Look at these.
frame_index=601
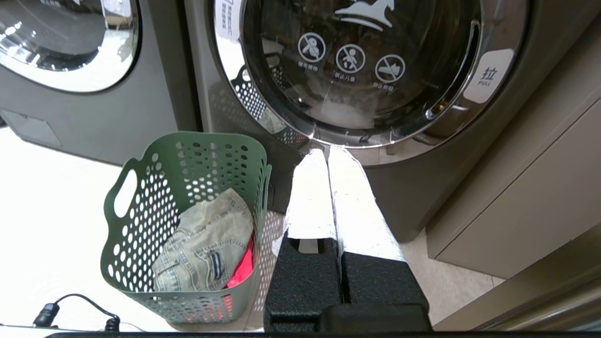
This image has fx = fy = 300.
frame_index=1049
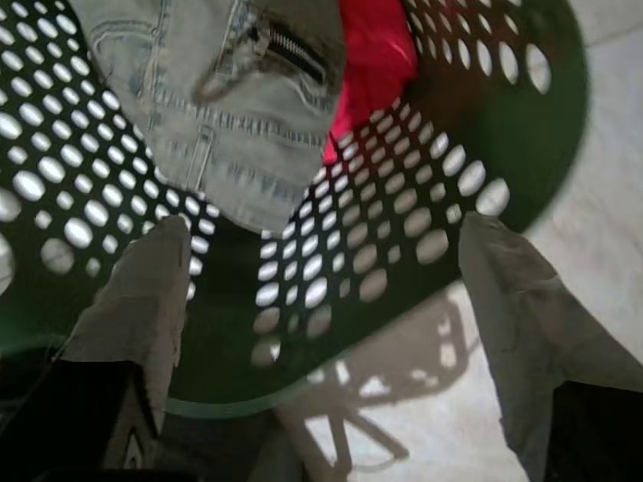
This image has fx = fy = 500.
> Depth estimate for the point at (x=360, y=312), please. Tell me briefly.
About 289 mm.
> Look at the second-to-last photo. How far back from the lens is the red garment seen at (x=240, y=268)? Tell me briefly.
Close to 724 mm.
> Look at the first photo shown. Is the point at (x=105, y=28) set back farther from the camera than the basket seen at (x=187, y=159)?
no
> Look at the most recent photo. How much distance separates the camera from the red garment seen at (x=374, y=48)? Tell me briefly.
The camera is 441 mm from the red garment seen at (x=374, y=48).
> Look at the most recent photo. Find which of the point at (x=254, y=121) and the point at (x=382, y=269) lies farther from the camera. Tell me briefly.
It would be the point at (x=254, y=121).
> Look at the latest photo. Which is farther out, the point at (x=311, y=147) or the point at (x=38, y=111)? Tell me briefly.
It would be the point at (x=311, y=147).
